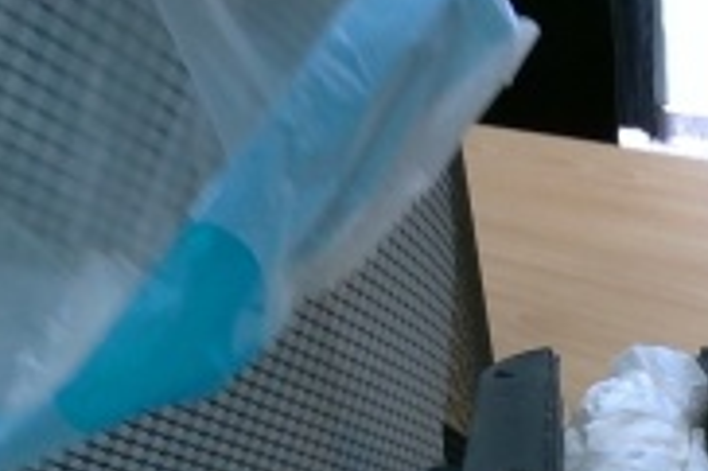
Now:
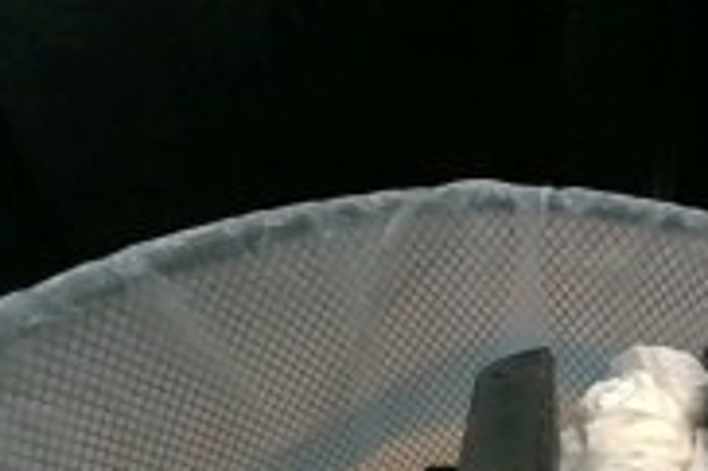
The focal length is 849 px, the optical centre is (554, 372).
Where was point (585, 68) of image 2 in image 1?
out of view
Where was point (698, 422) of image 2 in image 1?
moved
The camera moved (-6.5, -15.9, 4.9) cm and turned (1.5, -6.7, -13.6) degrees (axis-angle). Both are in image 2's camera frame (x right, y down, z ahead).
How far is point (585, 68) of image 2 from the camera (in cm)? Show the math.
Same point in image 1: out of view, so can't triangulate
Depth ≈ 142.0 cm
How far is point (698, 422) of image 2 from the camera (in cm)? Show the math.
Same point in image 1: it moved, so can't triangulate
Depth ≈ 10.1 cm
